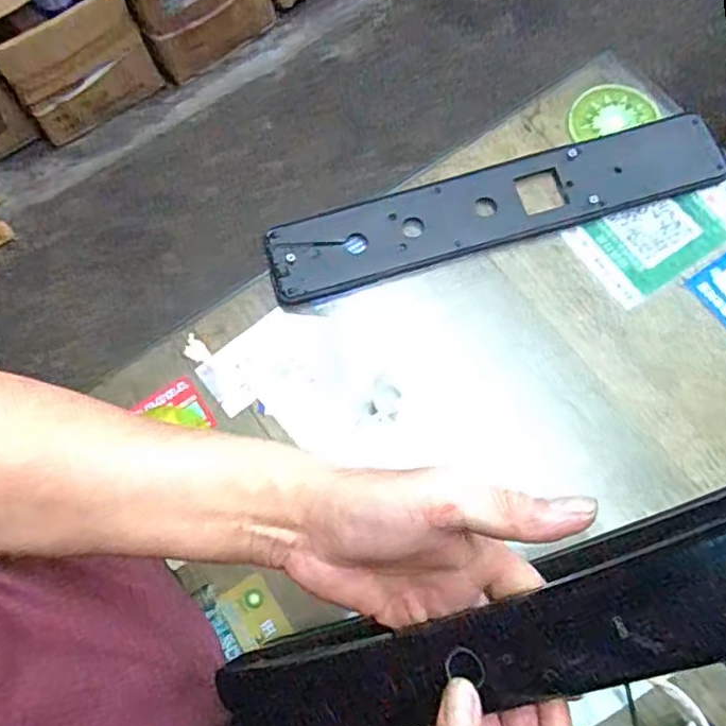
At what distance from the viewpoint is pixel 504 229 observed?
1.821 ft

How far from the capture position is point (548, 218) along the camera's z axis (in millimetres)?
560

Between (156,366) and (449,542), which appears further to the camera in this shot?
(156,366)

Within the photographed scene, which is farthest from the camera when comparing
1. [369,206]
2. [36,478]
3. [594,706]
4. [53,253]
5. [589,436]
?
[53,253]

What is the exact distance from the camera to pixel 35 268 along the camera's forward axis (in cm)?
156.9

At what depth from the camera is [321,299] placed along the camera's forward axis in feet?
1.76

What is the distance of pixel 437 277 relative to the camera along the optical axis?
1.762ft

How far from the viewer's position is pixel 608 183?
1.861ft

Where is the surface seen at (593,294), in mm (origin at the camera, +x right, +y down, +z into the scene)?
(202, -60, 538)

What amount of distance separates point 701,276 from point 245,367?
408mm

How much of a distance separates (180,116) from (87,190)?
32.7 cm

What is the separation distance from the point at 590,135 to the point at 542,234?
124 millimetres

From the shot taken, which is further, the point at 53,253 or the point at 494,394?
the point at 53,253

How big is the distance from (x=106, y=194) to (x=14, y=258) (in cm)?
28.0

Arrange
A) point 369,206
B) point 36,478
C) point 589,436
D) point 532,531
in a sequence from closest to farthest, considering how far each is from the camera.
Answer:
point 532,531, point 36,478, point 589,436, point 369,206

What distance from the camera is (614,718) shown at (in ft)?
1.42

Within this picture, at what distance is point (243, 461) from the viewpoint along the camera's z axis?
0.29m

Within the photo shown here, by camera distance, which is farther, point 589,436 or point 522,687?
point 589,436

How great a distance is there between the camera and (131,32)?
1.50m

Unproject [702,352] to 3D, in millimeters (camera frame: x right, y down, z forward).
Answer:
(287, -8, 520)

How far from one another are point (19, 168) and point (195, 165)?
459mm

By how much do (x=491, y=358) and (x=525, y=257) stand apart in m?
0.10

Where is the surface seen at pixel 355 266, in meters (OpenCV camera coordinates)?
(-0.007, -0.084, 0.543)
